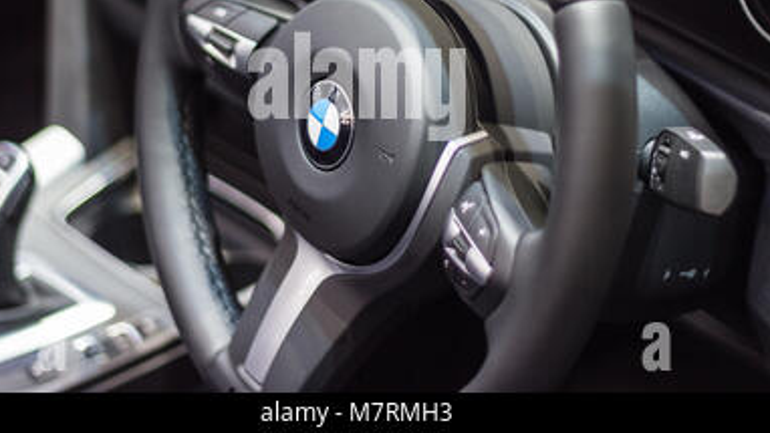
<question>From where this photo was taken, how far away is the chrome accent seen at <329, 268>?</question>
<answer>Depth: 1.038 m.</answer>
<question>Find the depth of the steering wheel spoke seen at <345, 295>.</question>
<answer>Maybe 1.031 m.</answer>
<question>Does the point at <531, 258> fall at a range of less than 0.6 m from the camera? True or false?</question>
<answer>False</answer>
<question>How far is the point at <365, 280> from me, looking through this camera?</question>
<answer>Roughly 1.015 m.</answer>
<question>what depth is the point at <230, 25> at</question>
<answer>Somewhere near 1.097 m.</answer>
<question>How far is it from the steering wheel spoke seen at <345, 295> over to the chrome accent seen at <329, 268>?</question>
<answer>Looks like 0.018 m.</answer>
<question>What's the camera's distance to the point at <535, 73>?</question>
<answer>That's 0.994 m.</answer>
